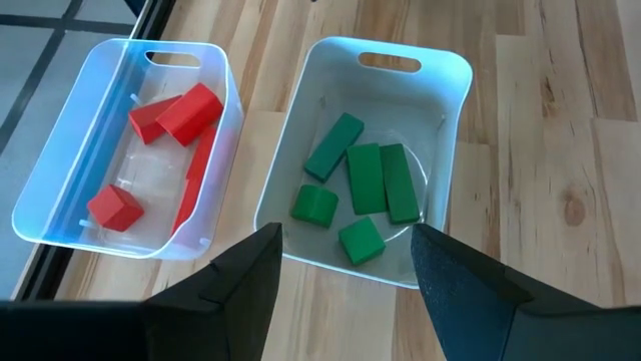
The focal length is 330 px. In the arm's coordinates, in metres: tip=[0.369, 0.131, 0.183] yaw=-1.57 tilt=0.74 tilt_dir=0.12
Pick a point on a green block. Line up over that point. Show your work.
Green block: pixel (346, 130)
Spot straight below the gripper: (358, 287)
Gap right in the picture ≈ -0.006 m
Gap up in the picture ≈ 0.149 m
Picture right, in the arm's axes = (cos(yaw), sin(yaw)) = (cos(-1.57), sin(-1.57)) = (0.001, -1.000)
Picture up, in the arm's axes = (-sin(yaw), cos(yaw)) = (1.000, 0.001)
Move = gap right · picture right + gap up · picture up = -0.006 · (0.001, -1.000) + 0.149 · (1.000, 0.001) = (0.149, 0.006) m
Goal = tip + move = (0.369, 0.131) + (0.149, 0.006) = (0.518, 0.137) m
Distance to move = √(0.149² + 0.006²) = 0.149 m
Lined up already (within 0.02 m)? 0.149 ≥ 0.02, so no
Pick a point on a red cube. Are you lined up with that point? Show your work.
Red cube: pixel (116, 211)
Spot straight below the gripper: (358, 287)
Gap right in the picture ≈ -0.219 m
Gap up in the picture ≈ 0.065 m
Picture right, in the arm's axes = (cos(yaw), sin(yaw)) = (cos(-1.57), sin(-1.57)) = (0.001, -1.000)
Picture up, in the arm's axes = (-sin(yaw), cos(yaw)) = (1.000, 0.001)
Move = gap right · picture right + gap up · picture up = -0.219 · (0.001, -1.000) + 0.065 · (1.000, 0.001) = (0.065, 0.219) m
Goal = tip + move = (0.369, 0.131) + (0.065, 0.219) = (0.434, 0.350) m
Distance to move = √(0.065² + 0.219²) = 0.228 m
Lined up (within 0.02 m)? 0.228 ≥ 0.02, so no
